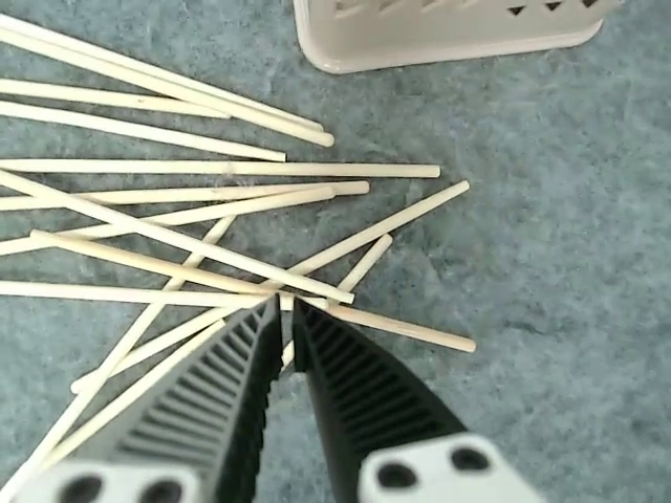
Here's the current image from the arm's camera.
Operator: How far into the scene is the point at column 212, row 218, counting from the camera?
a) 34.3 cm b) 56.4 cm c) 20.9 cm
Robot: c
Operator: From the camera, how far is the chopsticks at column 190, row 200?
a) 20.9 cm b) 43.8 cm c) 4.7 cm d) 10.0 cm
Robot: a
Operator: Work out how far the point at column 344, row 374 is from the camera's viewpoint.
a) 20.2 cm b) 10.5 cm
Robot: b
